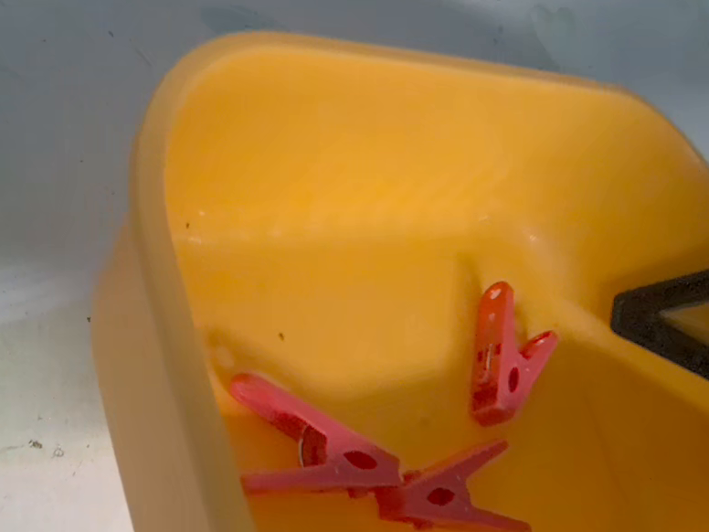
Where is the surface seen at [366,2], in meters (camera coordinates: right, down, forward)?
(0.001, -0.116, 0.318)

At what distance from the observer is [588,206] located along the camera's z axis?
0.26 m

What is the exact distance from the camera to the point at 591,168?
256mm

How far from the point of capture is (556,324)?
0.891ft

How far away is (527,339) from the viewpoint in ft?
0.87

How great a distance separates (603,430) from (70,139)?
0.23 m

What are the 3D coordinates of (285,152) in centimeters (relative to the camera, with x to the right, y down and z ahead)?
(-2.0, -2.8, 17.2)

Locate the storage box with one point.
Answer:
(369, 174)

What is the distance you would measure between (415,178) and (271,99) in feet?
0.26

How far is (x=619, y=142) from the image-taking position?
25.0cm

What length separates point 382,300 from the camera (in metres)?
0.23

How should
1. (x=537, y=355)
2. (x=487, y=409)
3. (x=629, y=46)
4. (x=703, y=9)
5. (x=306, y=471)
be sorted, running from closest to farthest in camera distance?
(x=306, y=471), (x=487, y=409), (x=537, y=355), (x=629, y=46), (x=703, y=9)

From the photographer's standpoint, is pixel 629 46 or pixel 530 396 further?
pixel 629 46

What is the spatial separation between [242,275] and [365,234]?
5.2cm

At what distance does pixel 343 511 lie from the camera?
0.610ft

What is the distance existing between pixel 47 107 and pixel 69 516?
145 millimetres

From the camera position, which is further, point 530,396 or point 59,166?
point 530,396

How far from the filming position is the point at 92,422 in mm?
210
